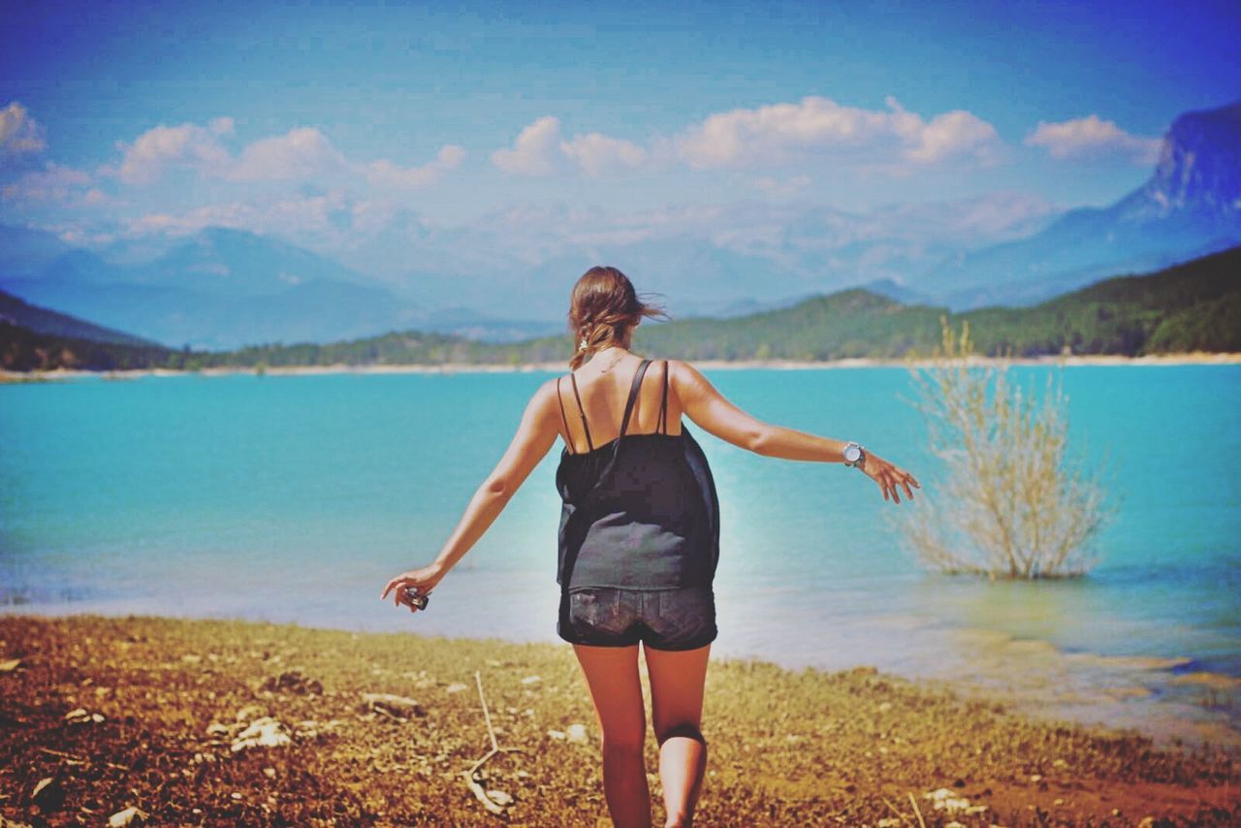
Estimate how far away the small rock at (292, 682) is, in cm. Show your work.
Edge pixels: (263, 683), (323, 688)
True size: about 36.3 cm
Size in pixels = sqrt((323 - 263)^2 + (688 - 683)^2) = 60 px
Focal length: about 1220 px
Distance from the camera = focal length * true size / size in pixels = 1220 * 36.3 / 60 = 738.1 cm
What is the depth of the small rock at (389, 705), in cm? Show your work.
Edge pixels: (362, 699), (424, 712)
True size: about 36.0 cm
Size in pixels = sqrt((424 - 362)^2 + (712 - 699)^2) = 63 px
Distance from the camera = focal length * true size / size in pixels = 1220 * 36.0 / 63 = 697.1 cm
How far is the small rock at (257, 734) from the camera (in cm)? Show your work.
Edge pixels: (230, 745), (291, 738)
True size: about 30.3 cm
Size in pixels = sqrt((291 - 230)^2 + (745 - 738)^2) = 61 px
Distance from the camera = focal length * true size / size in pixels = 1220 * 30.3 / 61 = 606.0 cm
